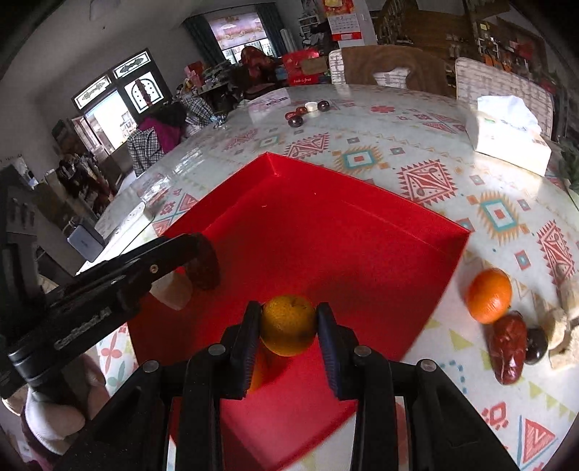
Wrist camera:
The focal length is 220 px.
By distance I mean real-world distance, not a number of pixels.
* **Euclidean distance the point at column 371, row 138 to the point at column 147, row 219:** 0.371 m
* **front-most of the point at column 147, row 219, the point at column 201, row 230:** The point at column 201, row 230
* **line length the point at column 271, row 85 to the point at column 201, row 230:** 3.337 m
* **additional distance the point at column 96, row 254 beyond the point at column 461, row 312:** 0.155 m
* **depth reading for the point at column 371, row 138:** 0.279 m
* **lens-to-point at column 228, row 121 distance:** 0.566 m
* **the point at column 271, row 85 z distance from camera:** 2.589 m
